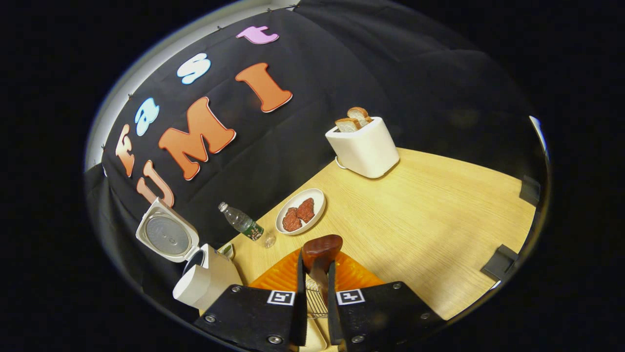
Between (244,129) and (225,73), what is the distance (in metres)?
0.372

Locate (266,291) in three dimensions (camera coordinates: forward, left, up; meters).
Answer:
(0.062, 0.027, -0.070)

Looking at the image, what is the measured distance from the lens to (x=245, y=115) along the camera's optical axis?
60.4cm

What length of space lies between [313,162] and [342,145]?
35.2 cm

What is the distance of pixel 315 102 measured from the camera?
0.680m

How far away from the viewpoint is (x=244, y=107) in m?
0.590

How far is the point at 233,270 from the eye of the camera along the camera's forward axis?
0.374 m

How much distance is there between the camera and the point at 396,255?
0.226 meters

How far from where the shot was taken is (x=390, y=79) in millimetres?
577

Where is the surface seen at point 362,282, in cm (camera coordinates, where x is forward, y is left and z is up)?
(7.7, -3.0, -7.5)

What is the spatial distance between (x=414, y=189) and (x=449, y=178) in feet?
0.317

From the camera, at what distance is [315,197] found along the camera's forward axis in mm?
540

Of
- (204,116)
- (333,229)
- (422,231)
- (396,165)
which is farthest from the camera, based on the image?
(204,116)

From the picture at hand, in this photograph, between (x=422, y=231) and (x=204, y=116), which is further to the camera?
(x=204, y=116)

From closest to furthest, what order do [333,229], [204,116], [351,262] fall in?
[351,262], [333,229], [204,116]

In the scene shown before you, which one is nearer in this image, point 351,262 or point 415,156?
point 351,262

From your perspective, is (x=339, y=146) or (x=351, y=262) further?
(x=339, y=146)

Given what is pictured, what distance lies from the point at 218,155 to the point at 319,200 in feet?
1.700

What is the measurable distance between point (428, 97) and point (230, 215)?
3.138ft

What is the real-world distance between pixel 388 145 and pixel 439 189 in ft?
0.603

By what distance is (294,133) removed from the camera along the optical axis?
2.304 ft

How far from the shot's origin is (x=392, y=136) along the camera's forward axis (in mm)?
834

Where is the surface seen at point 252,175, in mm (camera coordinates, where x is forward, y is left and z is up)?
(704, 301, 21)
